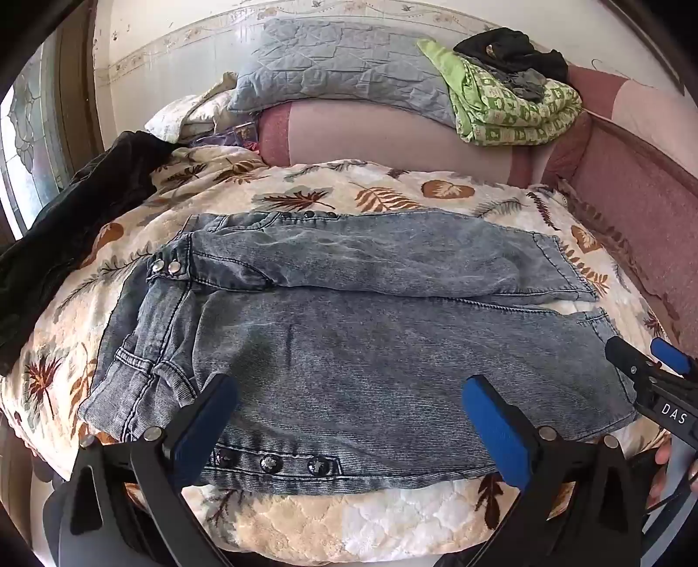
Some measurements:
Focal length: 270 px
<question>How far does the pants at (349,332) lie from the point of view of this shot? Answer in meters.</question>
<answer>Roughly 0.241 meters from the viewpoint.</answer>
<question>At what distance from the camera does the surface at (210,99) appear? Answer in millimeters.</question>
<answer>Maybe 534 millimeters.</answer>
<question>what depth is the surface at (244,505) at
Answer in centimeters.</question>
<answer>Approximately 13.9 centimeters.</answer>
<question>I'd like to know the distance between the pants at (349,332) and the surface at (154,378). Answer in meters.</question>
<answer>I'd say 0.180 meters.</answer>
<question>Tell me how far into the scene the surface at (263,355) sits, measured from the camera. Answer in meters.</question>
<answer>The depth is 0.210 meters.</answer>
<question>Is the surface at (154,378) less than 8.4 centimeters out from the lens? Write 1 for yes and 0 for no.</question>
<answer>0</answer>
